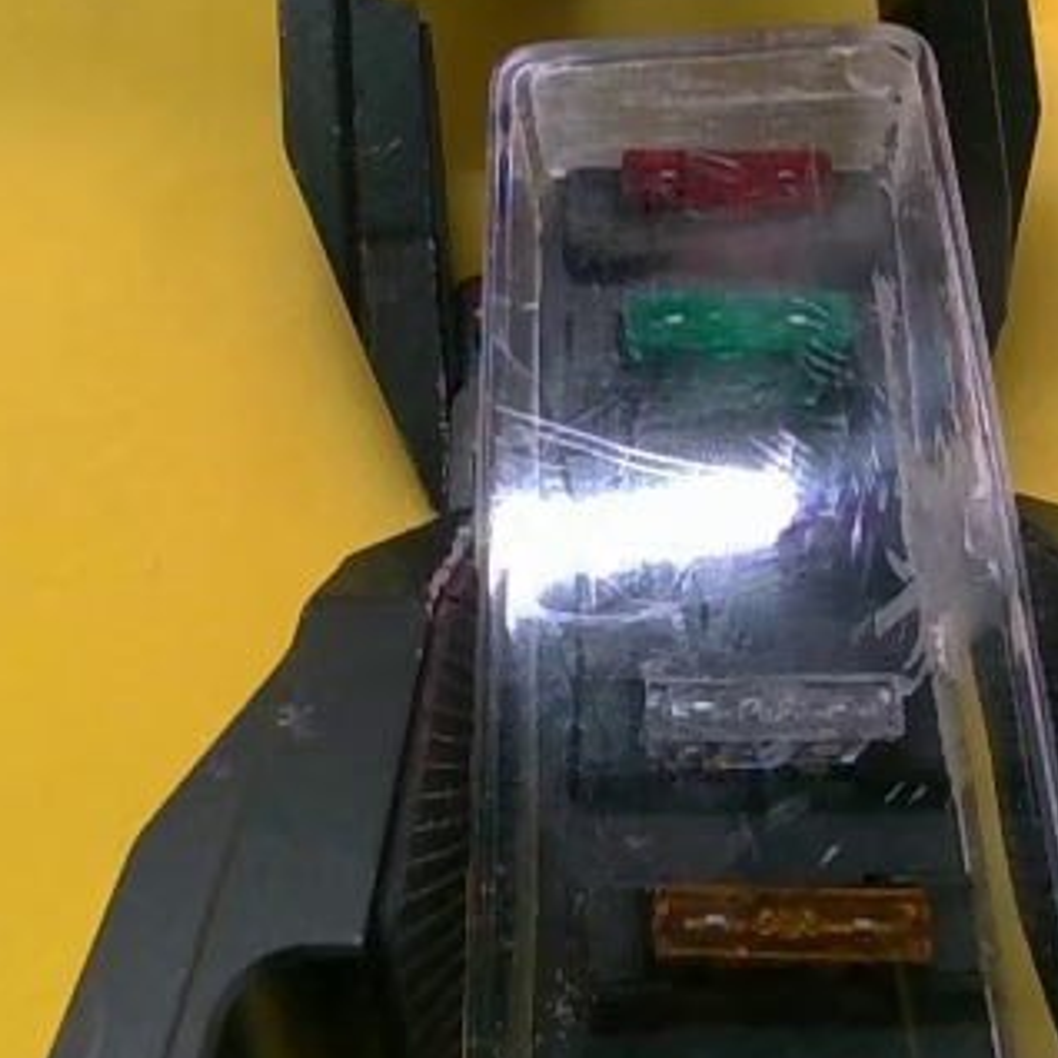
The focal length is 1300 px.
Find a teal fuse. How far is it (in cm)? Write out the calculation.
Position in the image: (667, 321)
Opposite edges: (623, 324), (853, 324)
Span in the image = 853 - 623 = 230 px
Real span ≈ 1.8 cm
Distance = focal length · real span / span in the image = 1300 · 1.8 / 230 = 10.2 cm
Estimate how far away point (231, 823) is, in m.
0.064
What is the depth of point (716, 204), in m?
0.108
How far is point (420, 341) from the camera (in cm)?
12.3
